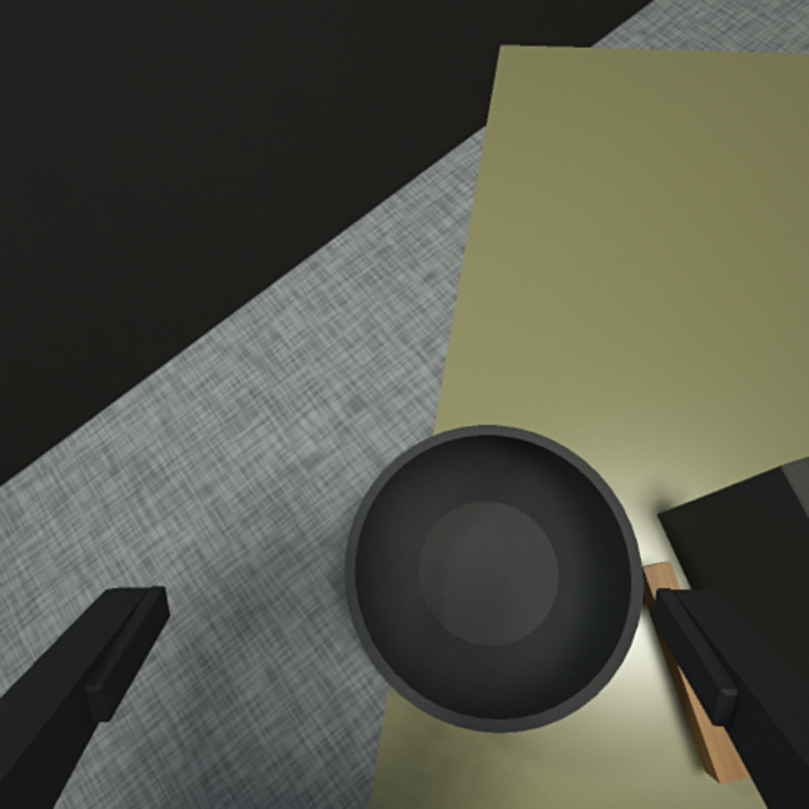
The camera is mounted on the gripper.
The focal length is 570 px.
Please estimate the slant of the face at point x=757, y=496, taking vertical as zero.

around 12°

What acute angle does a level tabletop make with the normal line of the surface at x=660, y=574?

around 90°

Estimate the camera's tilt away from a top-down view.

around 19°

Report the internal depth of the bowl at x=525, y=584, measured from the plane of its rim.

around 39 millimeters

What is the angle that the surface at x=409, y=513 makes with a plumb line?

around 37°

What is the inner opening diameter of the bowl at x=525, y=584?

around 89 millimeters

